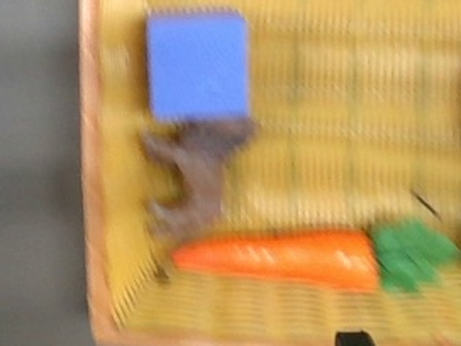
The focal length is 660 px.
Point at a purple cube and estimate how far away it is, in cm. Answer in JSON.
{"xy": [197, 50], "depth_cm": 39.9}
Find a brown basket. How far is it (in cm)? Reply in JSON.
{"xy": [372, 12], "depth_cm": 45.9}
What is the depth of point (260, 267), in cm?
46.5
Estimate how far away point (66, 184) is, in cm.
48.3
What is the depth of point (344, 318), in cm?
45.7
